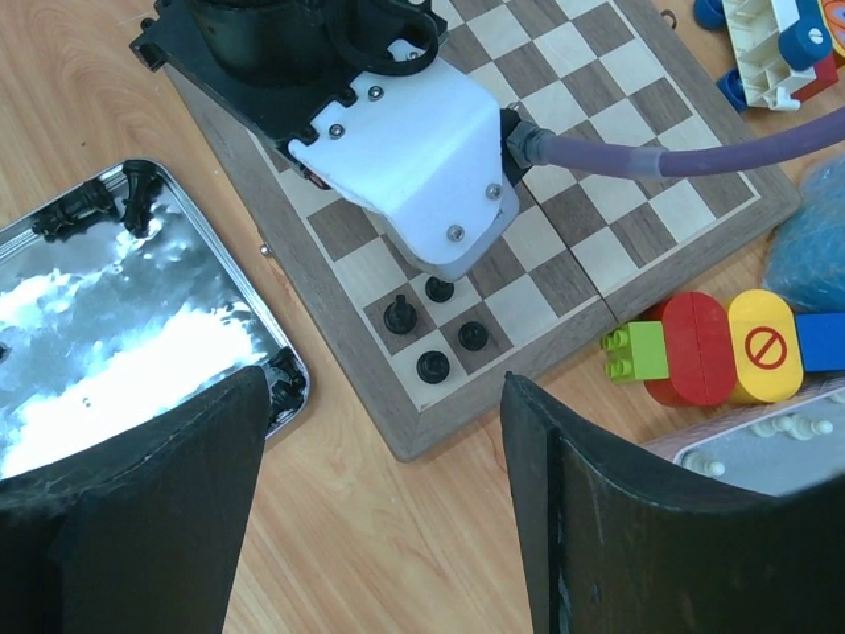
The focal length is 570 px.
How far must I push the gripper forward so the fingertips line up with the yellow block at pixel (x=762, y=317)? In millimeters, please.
119 mm.
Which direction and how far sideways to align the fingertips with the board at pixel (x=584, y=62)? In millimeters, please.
116 mm to the right.
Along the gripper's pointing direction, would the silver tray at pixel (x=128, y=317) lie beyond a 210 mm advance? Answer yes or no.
No.
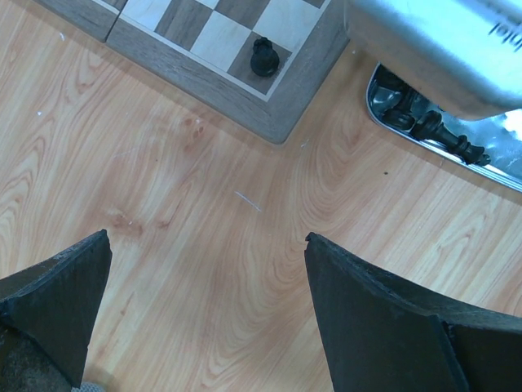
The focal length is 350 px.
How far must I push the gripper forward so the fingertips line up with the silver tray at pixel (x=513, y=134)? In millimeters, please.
85 mm.
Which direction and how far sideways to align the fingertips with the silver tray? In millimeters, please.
186 mm to the right.
